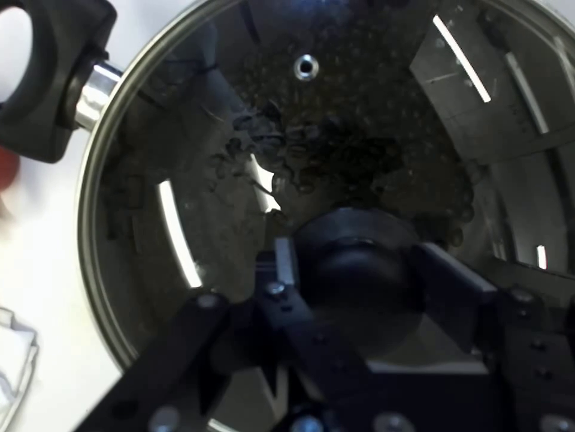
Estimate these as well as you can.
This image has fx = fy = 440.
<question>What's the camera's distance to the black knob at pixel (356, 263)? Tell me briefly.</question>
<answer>The camera is 15.2cm from the black knob at pixel (356, 263).</answer>
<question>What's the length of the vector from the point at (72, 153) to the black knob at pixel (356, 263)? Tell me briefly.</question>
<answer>Around 24.4cm, point to point.</answer>
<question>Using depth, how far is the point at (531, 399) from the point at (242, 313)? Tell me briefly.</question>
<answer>About 7.0cm.</answer>
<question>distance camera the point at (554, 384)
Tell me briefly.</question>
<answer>Around 8.7cm.</answer>
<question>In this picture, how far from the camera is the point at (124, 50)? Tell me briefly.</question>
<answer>Roughly 29.0cm from the viewpoint.</answer>
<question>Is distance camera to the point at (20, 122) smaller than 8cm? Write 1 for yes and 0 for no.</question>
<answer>0</answer>
